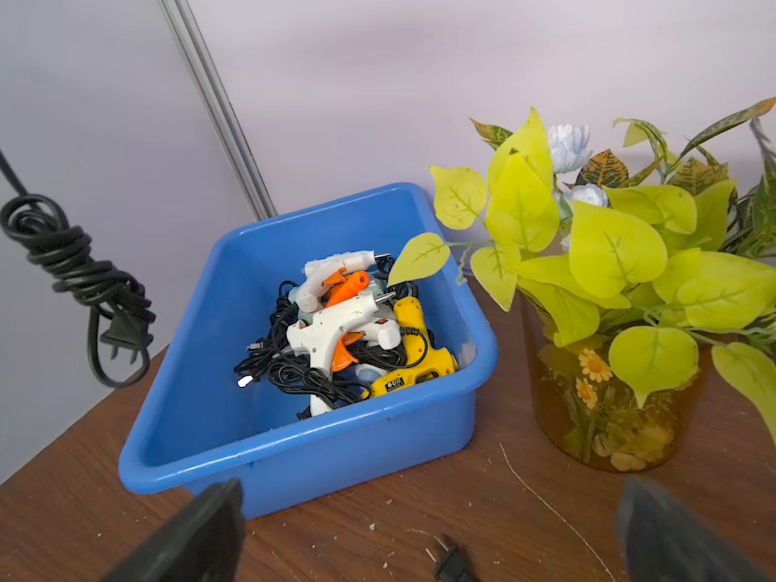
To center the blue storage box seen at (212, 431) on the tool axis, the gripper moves 0.217 metres to the left and 0.233 metres down.
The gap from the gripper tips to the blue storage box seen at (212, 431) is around 0.401 metres.
